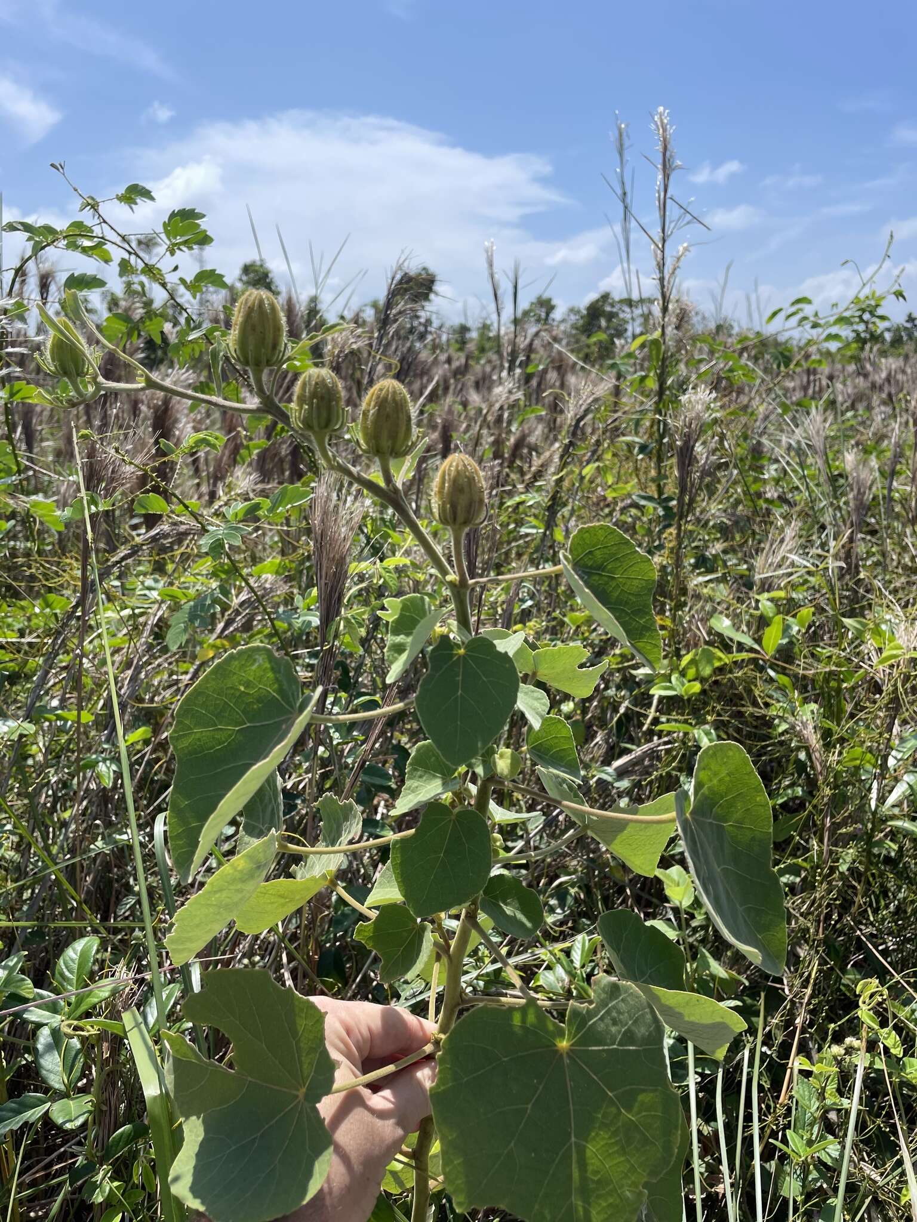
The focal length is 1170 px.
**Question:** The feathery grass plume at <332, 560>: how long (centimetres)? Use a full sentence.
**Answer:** Based on the photo, the length of the feathery grass plume at <332, 560> is estimated at 14.2cm.

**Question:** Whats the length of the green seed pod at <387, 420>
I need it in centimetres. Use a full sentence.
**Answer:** At its longest, the green seed pod at <387, 420> measures roughly 3.7cm.

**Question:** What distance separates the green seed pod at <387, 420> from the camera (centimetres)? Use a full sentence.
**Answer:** The photo places the green seed pod at <387, 420> at a depth of 53.8cm.

